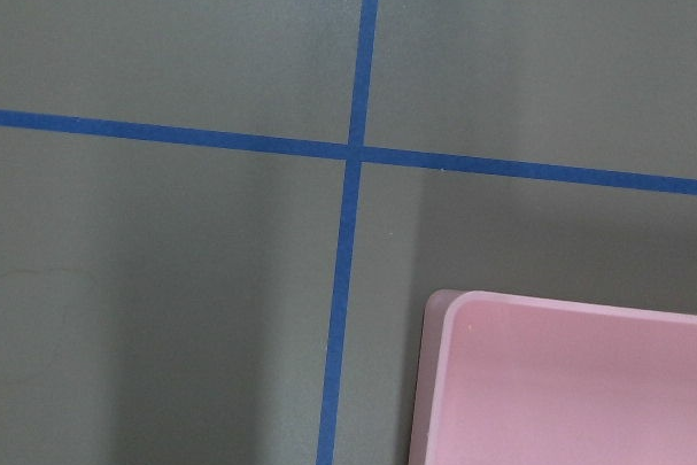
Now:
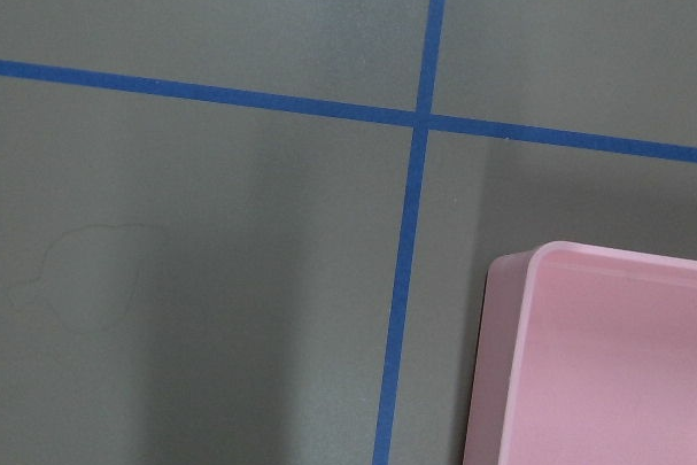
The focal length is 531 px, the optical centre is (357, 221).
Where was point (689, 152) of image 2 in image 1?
[626, 178]
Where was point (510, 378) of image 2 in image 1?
[430, 433]
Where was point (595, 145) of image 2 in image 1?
[531, 174]
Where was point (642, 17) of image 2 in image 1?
[577, 42]
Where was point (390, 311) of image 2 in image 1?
[327, 350]
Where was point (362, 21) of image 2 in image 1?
[290, 52]
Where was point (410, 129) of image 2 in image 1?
[343, 162]
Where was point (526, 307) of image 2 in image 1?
[444, 360]
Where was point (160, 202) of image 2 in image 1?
[85, 245]
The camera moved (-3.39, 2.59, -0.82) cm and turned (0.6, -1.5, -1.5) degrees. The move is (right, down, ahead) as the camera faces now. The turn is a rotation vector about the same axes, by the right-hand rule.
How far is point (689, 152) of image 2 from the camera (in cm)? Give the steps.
Same point in image 1: (626, 178)
Lens distortion: small
Corrected for the turn = (626, 178) rotated by (-0.6, 1.5, 1.5) degrees = (644, 190)
Shift in x = 644 - 689 = -45 px
Pixels from centre = 644 - 357 = 287 px
Depth = (focal length * move right - pixels from centre * move ahead) / shift = (531 * (-3.39) - 287 * (-0.82)) / (-45) = (-1800.09 - (-235.34)) / (-45) = -1564.75 / (-45) = 34.8 cm
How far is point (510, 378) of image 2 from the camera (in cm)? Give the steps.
Same point in image 1: (430, 433)
Lens distortion: small
Corrected for the turn = (430, 433) rotated by (-0.6, 1.5, 1.5) degrees = (439, 442)
Shift in x = 439 - 510 = -71 px
Pixels from centre = 439 - 357 = 82 px
Depth = (focal length * move right - pixels from centre * move ahead) / shift = (531 * (-3.39) - 82 * (-0.82)) / (-71) = (-1800.09 - (-67.24)) / (-71) = -1732.85 / (-71) = 24.4 cm
